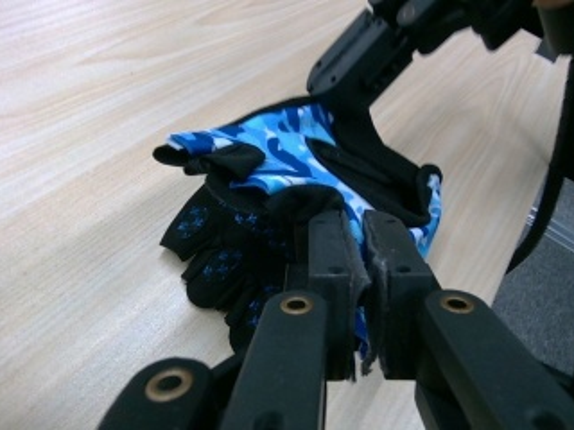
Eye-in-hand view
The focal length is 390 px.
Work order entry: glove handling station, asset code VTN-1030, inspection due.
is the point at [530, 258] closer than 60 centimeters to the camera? no
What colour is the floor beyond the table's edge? Dark grey
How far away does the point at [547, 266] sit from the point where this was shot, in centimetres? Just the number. 112
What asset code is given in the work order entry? VTN-1030
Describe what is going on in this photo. Black gripper jaws at the bottom of the view are closed on blue and black patterned fabric that looks like fingerless gloves, resting on a light wood-grain table. Another black mechanical arm reaches in from the upper right and touches the fabric. A bit of carpeted floor shows past the table's edge.
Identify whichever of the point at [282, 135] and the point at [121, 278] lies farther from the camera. point at [121, 278]
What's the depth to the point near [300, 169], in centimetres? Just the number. 11
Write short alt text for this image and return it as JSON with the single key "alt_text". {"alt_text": "Black robot grippers handling blue and black patterned gloves on a light wood-grain table"}
